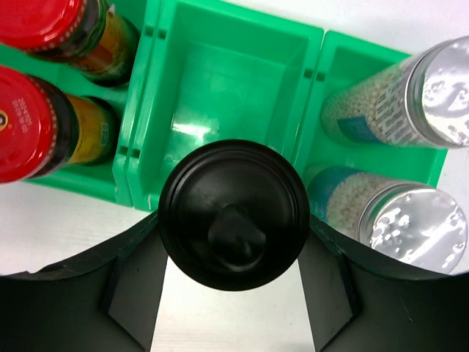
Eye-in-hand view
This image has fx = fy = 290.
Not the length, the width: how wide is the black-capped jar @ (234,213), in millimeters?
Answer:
My estimate is 60 millimeters.
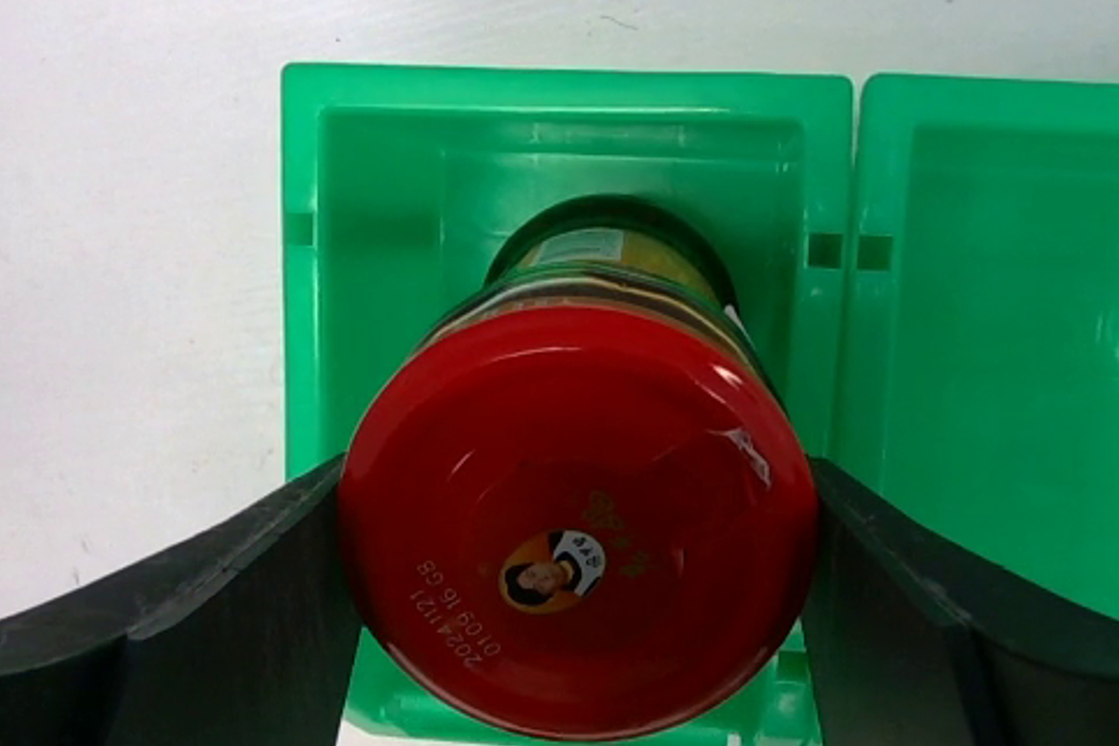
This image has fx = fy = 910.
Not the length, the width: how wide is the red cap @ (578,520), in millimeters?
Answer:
My estimate is 64 millimeters.
